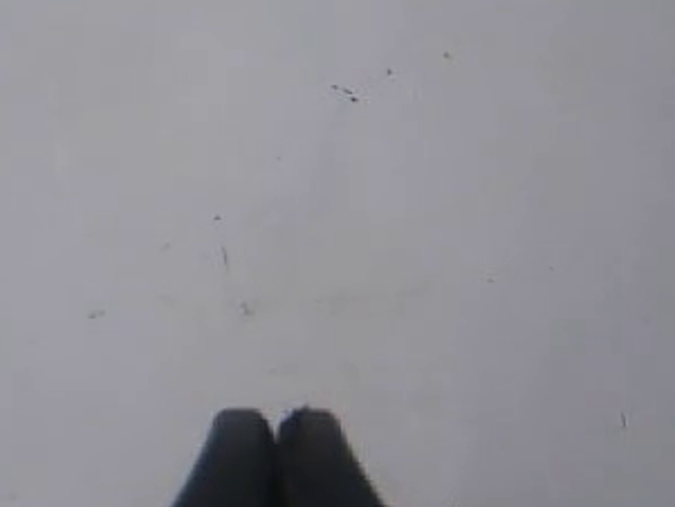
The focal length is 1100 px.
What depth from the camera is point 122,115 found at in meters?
0.284

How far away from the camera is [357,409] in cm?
24.1

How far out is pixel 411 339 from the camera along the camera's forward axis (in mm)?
254

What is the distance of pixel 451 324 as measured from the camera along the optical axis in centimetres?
25.7

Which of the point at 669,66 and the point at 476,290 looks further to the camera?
the point at 669,66

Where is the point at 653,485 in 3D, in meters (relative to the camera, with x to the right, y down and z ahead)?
(0.065, 0.048, 0.240)

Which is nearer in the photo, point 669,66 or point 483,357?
point 483,357

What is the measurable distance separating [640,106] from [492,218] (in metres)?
0.063

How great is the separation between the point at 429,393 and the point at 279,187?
66mm

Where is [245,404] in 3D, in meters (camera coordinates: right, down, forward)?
(-0.020, 0.033, 0.239)

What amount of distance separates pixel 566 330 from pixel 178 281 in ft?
0.296

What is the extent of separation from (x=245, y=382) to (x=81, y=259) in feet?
0.164

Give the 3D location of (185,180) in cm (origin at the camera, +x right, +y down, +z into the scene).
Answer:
(-3.8, -1.8, 27.4)

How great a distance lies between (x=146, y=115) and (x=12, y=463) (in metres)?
0.101

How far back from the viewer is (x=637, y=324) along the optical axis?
0.264 metres

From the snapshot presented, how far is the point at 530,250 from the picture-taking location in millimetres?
274

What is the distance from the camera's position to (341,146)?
0.287m

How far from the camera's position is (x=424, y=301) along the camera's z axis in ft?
0.854

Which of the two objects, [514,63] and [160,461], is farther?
[514,63]

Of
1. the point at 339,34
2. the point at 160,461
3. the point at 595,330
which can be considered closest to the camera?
the point at 160,461

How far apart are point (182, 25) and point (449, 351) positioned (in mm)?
124

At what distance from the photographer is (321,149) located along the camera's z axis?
0.937ft

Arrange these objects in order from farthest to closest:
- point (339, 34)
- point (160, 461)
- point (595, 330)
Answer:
point (339, 34) > point (595, 330) > point (160, 461)
